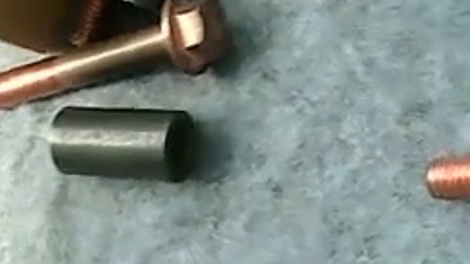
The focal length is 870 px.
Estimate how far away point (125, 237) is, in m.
0.230
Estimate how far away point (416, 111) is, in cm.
19.9
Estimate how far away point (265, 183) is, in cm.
21.4
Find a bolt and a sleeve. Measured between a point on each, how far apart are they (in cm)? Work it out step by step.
Bolt: at (109, 63), depth ≈ 22.4 cm
Sleeve: at (121, 146), depth ≈ 21.4 cm
Offset in the image plane ≈ 2.2 cm
Depth offset = 22.4 - 21.4 = 1.0 cm
Total distance = √(offset in the image plane² + depth offset²) = √(2.2² + 1.0²) = 2.4 cm
